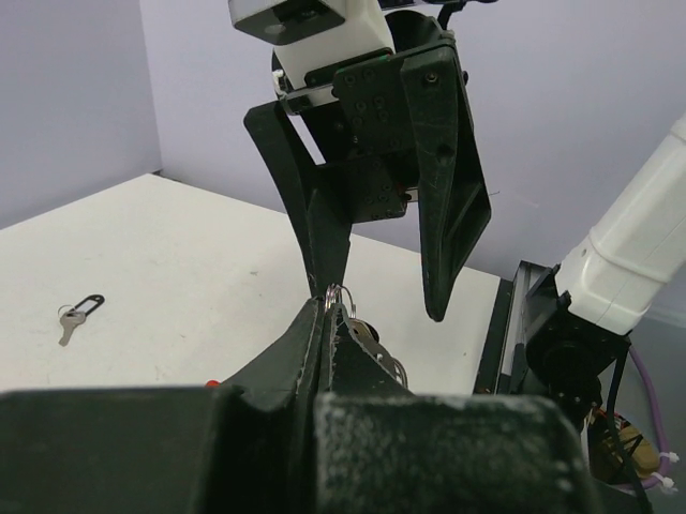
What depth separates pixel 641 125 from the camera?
1.708 ft

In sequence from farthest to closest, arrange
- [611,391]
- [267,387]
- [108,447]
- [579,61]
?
[579,61] → [611,391] → [267,387] → [108,447]

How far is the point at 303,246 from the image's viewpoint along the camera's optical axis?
235 mm

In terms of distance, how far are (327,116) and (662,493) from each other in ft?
1.39

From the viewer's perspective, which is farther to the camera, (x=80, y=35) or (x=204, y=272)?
(x=80, y=35)

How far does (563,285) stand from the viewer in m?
0.33

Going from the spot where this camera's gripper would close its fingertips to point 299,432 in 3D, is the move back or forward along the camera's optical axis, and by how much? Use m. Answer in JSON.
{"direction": "back", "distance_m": 0.101}

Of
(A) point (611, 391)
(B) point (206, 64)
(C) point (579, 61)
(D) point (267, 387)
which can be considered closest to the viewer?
(D) point (267, 387)

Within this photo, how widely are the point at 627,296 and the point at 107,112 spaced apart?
815 mm

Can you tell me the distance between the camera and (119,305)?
508mm

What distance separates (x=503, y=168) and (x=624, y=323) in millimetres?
356

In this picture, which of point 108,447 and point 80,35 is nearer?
point 108,447

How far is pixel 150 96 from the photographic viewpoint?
811 mm

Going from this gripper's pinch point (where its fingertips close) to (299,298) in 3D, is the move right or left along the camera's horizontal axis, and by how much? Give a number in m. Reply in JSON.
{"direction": "left", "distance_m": 0.049}

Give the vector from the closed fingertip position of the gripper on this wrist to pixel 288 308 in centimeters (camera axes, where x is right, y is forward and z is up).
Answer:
(-6.0, 38.3, -4.2)

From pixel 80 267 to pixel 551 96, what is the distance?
66.6 centimetres

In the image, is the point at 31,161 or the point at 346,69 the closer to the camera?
the point at 346,69

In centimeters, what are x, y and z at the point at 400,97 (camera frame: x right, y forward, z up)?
(2.9, 20.6, 8.0)

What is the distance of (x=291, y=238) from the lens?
26.77 inches

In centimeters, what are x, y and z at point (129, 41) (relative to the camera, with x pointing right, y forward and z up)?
(-37.1, 73.1, 38.7)

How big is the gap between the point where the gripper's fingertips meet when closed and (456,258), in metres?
0.10

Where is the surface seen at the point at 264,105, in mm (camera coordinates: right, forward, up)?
(-40, 219, 82)

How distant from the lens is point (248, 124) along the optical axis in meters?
0.22

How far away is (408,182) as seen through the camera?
0.849 feet

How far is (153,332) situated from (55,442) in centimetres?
48.7

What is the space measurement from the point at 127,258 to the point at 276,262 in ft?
0.69

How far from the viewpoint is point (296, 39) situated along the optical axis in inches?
7.86
